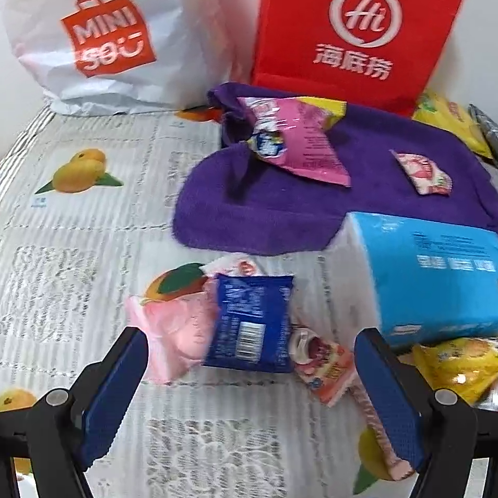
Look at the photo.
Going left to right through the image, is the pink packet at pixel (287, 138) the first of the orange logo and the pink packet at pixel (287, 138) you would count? No.
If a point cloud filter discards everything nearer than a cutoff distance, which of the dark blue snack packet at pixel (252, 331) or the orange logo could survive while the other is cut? The orange logo.
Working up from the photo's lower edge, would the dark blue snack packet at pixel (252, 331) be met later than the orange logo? No.
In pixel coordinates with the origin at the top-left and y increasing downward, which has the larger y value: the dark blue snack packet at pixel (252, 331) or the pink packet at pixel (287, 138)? The dark blue snack packet.
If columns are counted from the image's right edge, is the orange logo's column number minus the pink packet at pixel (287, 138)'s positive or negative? Positive.
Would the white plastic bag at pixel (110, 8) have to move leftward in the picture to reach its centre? No.
